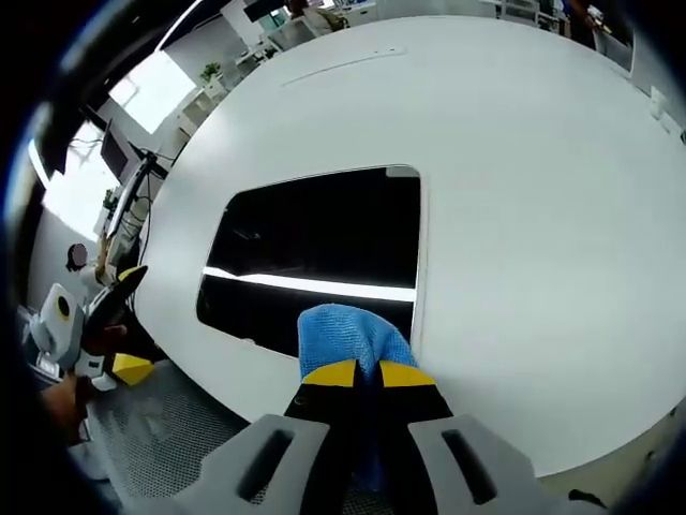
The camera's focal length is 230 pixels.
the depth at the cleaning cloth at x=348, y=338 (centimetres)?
10.8 centimetres
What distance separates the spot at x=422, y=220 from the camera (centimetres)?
14.9 centimetres
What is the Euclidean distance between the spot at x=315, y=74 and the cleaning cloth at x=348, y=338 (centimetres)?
49.6 centimetres
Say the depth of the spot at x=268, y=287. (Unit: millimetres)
173 millimetres
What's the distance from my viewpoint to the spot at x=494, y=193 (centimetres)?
14.3 centimetres
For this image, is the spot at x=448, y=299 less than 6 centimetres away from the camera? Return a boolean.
false
